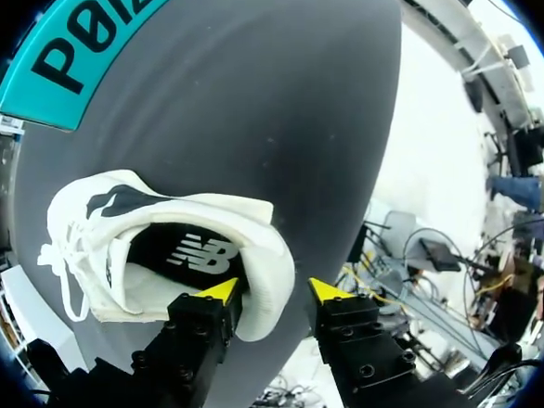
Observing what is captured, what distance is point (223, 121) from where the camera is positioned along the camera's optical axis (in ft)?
0.59

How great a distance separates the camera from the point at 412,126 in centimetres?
99.6

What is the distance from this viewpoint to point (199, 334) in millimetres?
62

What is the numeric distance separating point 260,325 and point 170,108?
21.3cm

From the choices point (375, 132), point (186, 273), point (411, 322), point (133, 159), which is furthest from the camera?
point (411, 322)

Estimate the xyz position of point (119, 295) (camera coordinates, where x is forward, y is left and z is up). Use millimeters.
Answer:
(79, 89, -53)

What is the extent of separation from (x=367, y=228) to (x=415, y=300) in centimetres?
43.3

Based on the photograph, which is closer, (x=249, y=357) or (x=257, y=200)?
(x=257, y=200)

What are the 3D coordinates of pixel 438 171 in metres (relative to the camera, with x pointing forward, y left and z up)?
(1.043, -1.223, 0.248)

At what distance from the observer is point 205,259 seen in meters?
0.15

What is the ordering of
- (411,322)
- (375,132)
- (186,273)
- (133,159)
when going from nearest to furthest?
(186,273), (133,159), (375,132), (411,322)

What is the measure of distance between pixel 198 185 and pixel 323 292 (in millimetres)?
148

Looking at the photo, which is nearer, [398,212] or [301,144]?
[301,144]

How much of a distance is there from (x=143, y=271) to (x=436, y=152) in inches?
65.27

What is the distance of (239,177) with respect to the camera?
0.613 feet

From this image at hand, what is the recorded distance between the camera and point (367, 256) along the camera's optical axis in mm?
887

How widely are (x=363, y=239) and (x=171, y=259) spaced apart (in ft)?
3.00

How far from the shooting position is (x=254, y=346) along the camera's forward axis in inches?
8.06

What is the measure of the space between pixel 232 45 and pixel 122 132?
16.4cm

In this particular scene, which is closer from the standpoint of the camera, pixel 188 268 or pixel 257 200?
pixel 188 268

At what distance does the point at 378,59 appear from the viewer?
19.2cm

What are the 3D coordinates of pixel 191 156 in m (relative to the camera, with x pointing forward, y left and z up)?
(0.180, 0.080, 0.048)

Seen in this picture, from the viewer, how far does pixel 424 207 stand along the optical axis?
3.410ft
